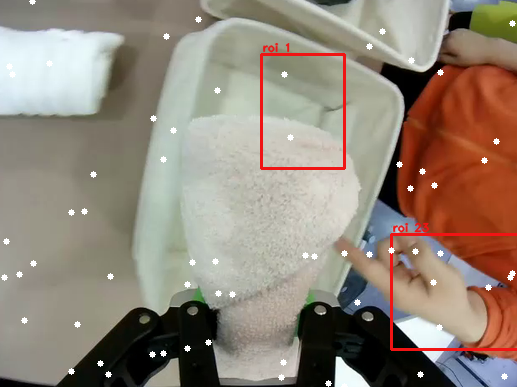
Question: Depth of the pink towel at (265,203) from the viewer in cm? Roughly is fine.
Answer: 9

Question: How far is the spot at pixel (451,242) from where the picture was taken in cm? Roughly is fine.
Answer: 50

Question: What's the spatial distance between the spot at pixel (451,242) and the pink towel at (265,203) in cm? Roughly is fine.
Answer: 56

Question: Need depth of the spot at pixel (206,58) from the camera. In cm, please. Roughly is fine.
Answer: 20

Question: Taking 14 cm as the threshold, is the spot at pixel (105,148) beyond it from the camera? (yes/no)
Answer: Yes

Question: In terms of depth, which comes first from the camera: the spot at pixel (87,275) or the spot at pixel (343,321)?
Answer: spot at pixel (343,321)

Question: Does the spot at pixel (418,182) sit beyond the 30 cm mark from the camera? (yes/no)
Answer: Yes

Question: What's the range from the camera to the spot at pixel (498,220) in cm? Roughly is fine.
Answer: 39

